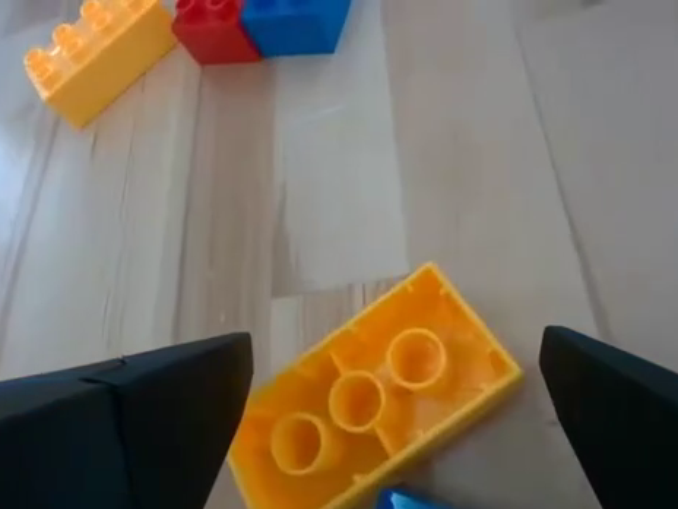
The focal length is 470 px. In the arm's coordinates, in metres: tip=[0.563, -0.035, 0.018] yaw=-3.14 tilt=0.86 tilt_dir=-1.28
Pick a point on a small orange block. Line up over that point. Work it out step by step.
Small orange block: at (406, 373)
Where the gripper would land: (394, 349)
Gap right in the picture ~ 0.002 m
Gap up in the picture ~ -0.005 m
Picture right, in the arm's axes = (cos(yaw), sin(yaw)) = (cos(-3.14), sin(-3.14)) = (-1.000, -0.002)
Picture up, in the arm's axes = (-sin(yaw), cos(yaw)) = (0.002, -1.000)
Move = gap right * picture right + gap up * picture up = 0.002 * (-1.000, -0.002) + (-0.005) * (0.002, -1.000) = (-0.002, 0.005) m
Target = tip + move = (0.563, -0.035) + (-0.002, 0.005) = (0.561, -0.030) m
Length of the move = sqrt((-0.002)**2 + 0.005**2) = 0.005 m
Already lined up (within 0.02 m)? 0.005 < 0.02, so yes
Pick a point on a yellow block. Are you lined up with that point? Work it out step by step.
Yellow block: at (104, 50)
Where the gripper would land: (394, 349)
Gap right in the picture ~ -0.115 m
Gap up in the picture ~ 0.135 m
Picture right, in the arm's axes = (cos(yaw), sin(yaw)) = (cos(-3.14), sin(-3.14)) = (-1.000, -0.002)
Picture up, in the arm's axes = (-sin(yaw), cos(yaw)) = (0.002, -1.000)
Move = gap right * picture right + gap up * picture up = -0.115 * (-1.000, -0.002) + 0.135 * (0.002, -1.000) = (0.115, -0.135) m
Target = tip + move = (0.563, -0.035) + (0.115, -0.135) = (0.678, -0.170) m
Length of the move = sqrt(0.115**2 + (-0.135)**2) = 0.177 m
Lined up (within 0.02 m)? 0.177 >= 0.02, so no
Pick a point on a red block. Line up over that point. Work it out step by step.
Red block: at (208, 29)
Where the gripper would land: (394, 349)
Gap right in the picture ~ -0.066 m
Gap up in the picture ~ 0.128 m
Picture right, in the arm's axes = (cos(yaw), sin(yaw)) = (cos(-3.14), sin(-3.14)) = (-1.000, -0.002)
Picture up, in the arm's axes = (-sin(yaw), cos(yaw)) = (0.002, -1.000)
Move = gap right * picture right + gap up * picture up = -0.066 * (-1.000, -0.002) + 0.128 * (0.002, -1.000) = (0.066, -0.128) m
Target = tip + move = (0.563, -0.035) + (0.066, -0.128) = (0.629, -0.163) m
Length of the move = sqrt(0.066**2 + (-0.128)**2) = 0.144 m
Already lined up (within 0.02 m)? 0.144 >= 0.02, so no
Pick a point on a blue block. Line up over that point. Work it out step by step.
Blue block: at (292, 27)
Where the gripper would land: (394, 349)
Gap right in the picture ~ -0.032 m
Gap up in the picture ~ 0.121 m
Picture right, in the arm's axes = (cos(yaw), sin(yaw)) = (cos(-3.14), sin(-3.14)) = (-1.000, -0.002)
Picture up, in the arm's axes = (-sin(yaw), cos(yaw)) = (0.002, -1.000)
Move = gap right * picture right + gap up * picture up = -0.032 * (-1.000, -0.002) + 0.121 * (0.002, -1.000) = (0.032, -0.121) m
Target = tip + move = (0.563, -0.035) + (0.032, -0.121) = (0.595, -0.156) m
Length of the move = sqrt(0.032**2 + (-0.121)**2) = 0.125 m
Already lined up (within 0.02 m)? 0.125 >= 0.02, so no
